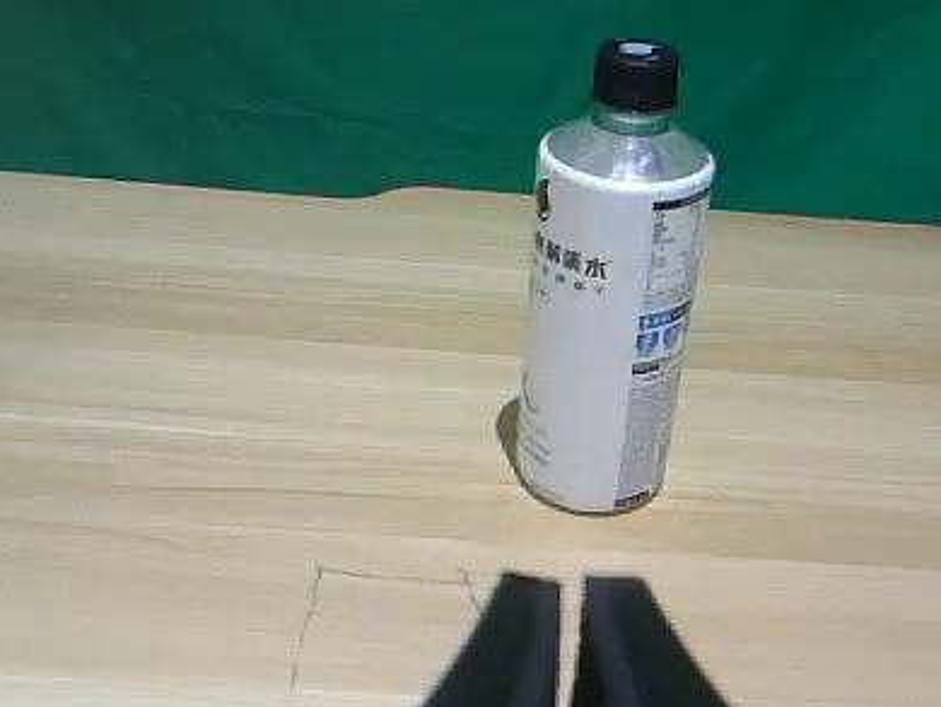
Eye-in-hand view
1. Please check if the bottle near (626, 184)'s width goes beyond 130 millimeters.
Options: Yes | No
No
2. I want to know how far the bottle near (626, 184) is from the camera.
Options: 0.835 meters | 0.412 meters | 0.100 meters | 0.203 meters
0.412 meters
